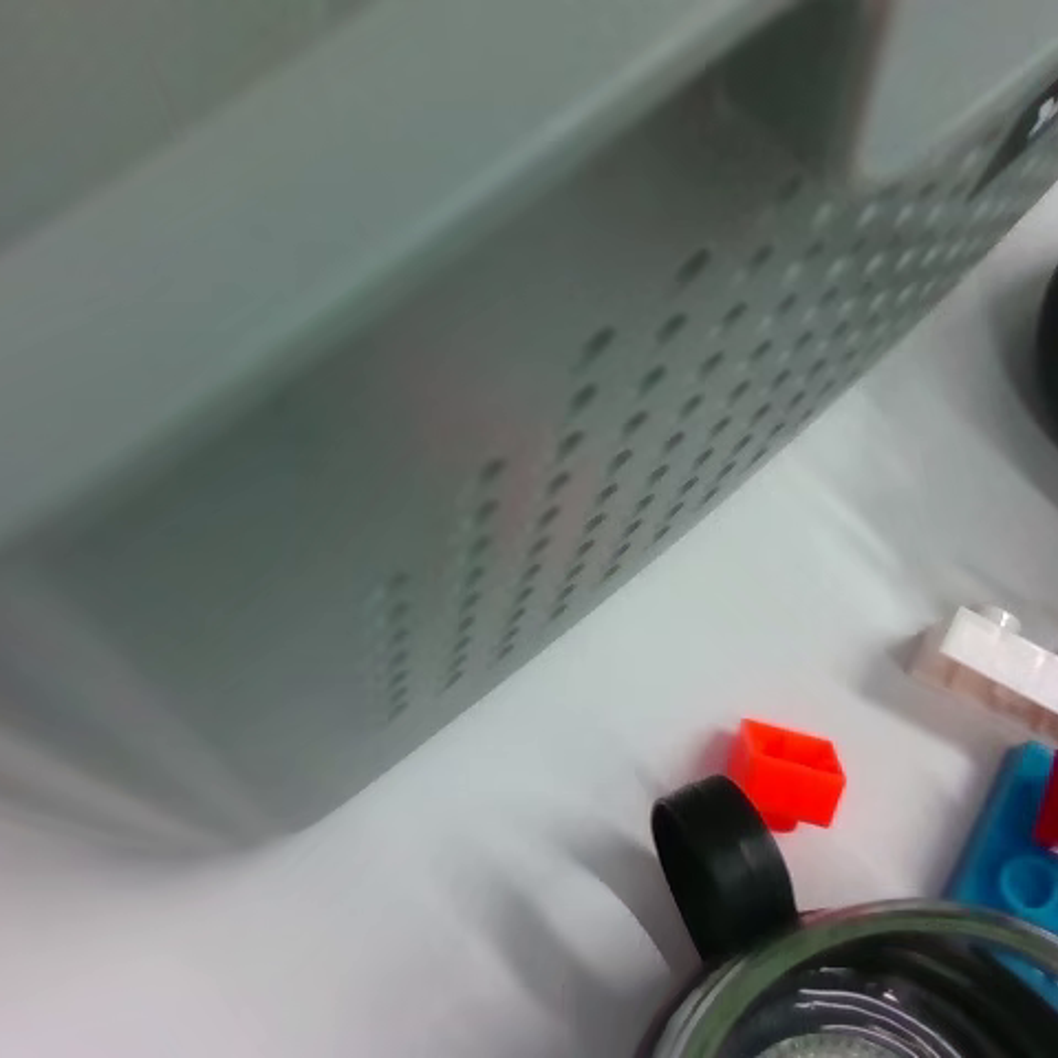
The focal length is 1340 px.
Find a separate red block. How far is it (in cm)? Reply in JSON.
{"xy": [783, 770], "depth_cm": 21.9}
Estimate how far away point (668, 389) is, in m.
0.13
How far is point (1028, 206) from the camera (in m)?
0.22
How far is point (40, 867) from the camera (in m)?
0.23
